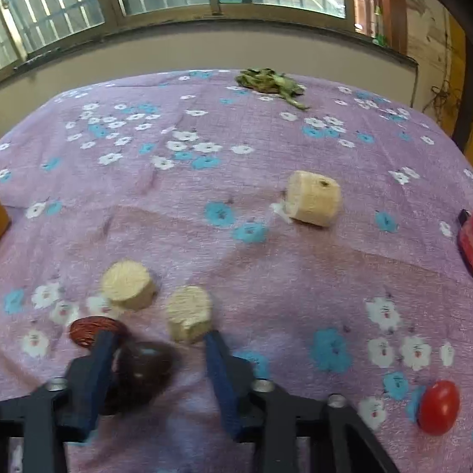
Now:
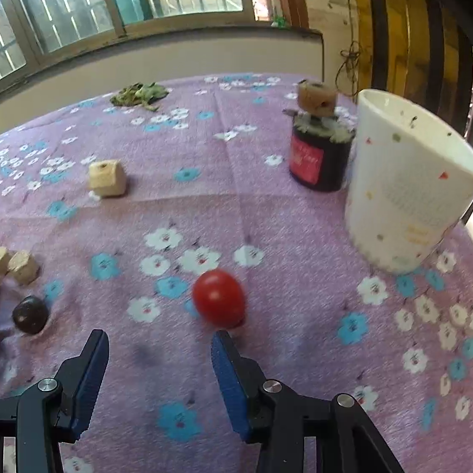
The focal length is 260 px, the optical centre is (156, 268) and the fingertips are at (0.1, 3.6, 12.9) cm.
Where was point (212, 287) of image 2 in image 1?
[444, 400]
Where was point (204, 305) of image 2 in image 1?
[432, 417]
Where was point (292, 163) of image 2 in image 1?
[467, 244]
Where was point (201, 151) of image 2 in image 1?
[386, 191]
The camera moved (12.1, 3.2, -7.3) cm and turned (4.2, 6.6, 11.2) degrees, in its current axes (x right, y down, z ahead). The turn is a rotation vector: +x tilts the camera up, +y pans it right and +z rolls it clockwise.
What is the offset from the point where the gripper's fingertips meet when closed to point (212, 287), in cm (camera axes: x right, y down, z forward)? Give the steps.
Match in image 1: (444, 400)
Lens distortion: too large to triangulate
Depth ~ 13.2 cm
Right of the camera = (x - centre x) * depth / focal length = (212 - 156) * 13.2 / 260 = 2.8 cm
Down from the camera = (y - centre y) * depth / focal length = (287 - 268) * 13.2 / 260 = 1.0 cm
From the fingertips = (right, down, depth) - fingertips = (2.8, 1.0, 13.2) - (0.1, 3.6, 12.9) = (2.7, -2.6, 0.3) cm
Between the fingers? no
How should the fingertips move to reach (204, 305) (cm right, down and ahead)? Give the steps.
Match in image 1: (432, 417)
Lens distortion: too large to triangulate
Depth ~ 13.3 cm
Right of the camera = (x - centre x) * depth / focal length = (204 - 156) * 13.3 / 260 = 2.5 cm
Down from the camera = (y - centre y) * depth / focal length = (305 - 268) * 13.3 / 260 = 1.9 cm
From the fingertips = (right, down, depth) - fingertips = (2.5, 1.9, 13.3) - (0.1, 3.6, 12.9) = (2.4, -1.7, 0.4) cm
Between the fingers? maybe
